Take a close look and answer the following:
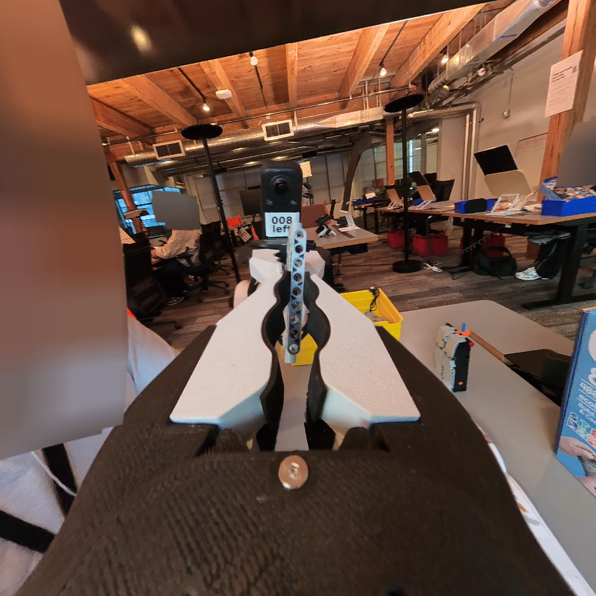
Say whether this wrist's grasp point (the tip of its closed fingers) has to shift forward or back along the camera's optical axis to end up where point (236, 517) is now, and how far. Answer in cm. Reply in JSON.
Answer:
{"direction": "back", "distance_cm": 10.9}

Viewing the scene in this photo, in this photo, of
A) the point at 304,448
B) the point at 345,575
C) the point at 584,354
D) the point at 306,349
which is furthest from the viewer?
the point at 306,349

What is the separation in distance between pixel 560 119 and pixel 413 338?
342.7cm

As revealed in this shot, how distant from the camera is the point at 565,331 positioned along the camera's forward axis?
1.69 meters

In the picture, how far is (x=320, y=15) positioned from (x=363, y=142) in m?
1.88

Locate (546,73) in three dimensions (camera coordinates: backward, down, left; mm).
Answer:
(-4359, -3915, -4337)

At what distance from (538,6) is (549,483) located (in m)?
4.88

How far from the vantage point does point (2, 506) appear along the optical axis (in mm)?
230

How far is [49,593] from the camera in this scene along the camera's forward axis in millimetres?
39

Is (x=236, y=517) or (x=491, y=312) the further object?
(x=491, y=312)

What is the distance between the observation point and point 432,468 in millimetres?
54

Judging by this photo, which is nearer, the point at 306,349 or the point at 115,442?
the point at 115,442

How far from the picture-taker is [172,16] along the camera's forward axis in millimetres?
2112

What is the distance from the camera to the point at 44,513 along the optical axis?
0.827 ft

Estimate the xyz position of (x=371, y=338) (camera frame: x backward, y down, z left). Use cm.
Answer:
(-8.8, 1.4, -2.6)

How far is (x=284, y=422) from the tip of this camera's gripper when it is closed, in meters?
0.41

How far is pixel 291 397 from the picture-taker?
0.54 meters

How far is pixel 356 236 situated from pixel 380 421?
1.90 metres

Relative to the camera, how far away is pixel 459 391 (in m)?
0.48

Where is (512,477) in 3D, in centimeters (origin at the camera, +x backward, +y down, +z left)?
(-32.9, 23.6, -28.2)

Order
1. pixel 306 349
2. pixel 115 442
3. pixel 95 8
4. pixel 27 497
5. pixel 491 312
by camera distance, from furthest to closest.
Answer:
1. pixel 95 8
2. pixel 491 312
3. pixel 306 349
4. pixel 27 497
5. pixel 115 442

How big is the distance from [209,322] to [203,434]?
115.80 inches

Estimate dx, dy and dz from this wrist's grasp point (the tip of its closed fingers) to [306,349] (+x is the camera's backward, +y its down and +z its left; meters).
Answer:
(-0.454, 0.139, -0.022)

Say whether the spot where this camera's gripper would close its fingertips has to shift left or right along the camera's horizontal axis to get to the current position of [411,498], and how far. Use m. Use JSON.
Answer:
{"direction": "right", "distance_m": 0.023}

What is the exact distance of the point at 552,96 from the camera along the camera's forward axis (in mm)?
2487

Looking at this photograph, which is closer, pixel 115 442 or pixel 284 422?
pixel 115 442

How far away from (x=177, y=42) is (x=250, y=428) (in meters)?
3.26
